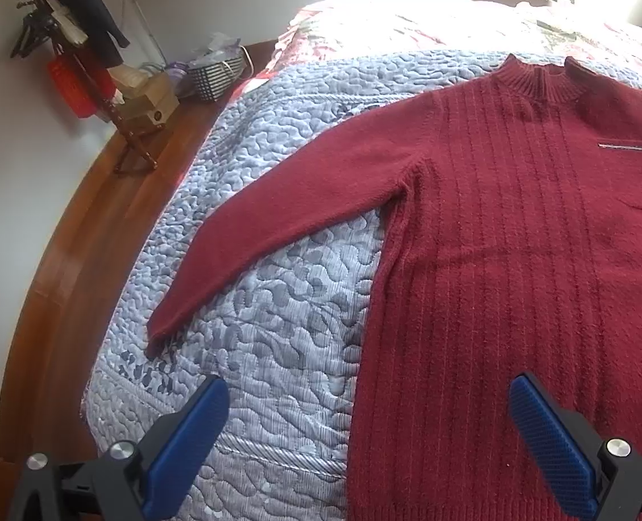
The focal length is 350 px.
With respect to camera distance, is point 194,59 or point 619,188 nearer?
point 619,188

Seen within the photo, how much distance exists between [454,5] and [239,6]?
135.2 centimetres

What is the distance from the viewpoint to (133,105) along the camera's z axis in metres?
1.860

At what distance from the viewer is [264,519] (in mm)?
262

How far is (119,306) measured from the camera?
56.0 centimetres

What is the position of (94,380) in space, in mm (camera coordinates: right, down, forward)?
(-408, 200, 494)

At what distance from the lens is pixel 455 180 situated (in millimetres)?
365

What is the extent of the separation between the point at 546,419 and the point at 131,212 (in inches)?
77.72

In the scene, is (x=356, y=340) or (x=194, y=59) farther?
(x=194, y=59)

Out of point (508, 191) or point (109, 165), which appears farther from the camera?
point (109, 165)

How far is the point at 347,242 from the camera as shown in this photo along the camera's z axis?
0.354 meters

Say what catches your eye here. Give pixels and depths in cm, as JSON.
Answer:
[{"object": "maroon knit sweater", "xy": [529, 298], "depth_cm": 27.3}, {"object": "grey quilt", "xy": [267, 321], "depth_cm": 32.8}]

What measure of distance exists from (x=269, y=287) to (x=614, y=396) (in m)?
0.345

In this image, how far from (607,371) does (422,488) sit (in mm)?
194

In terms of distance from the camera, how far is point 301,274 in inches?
13.51

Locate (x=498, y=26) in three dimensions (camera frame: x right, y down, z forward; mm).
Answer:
(562, -807, 871)

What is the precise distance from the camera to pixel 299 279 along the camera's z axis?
34.0 cm

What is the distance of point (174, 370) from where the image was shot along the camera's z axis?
382 millimetres
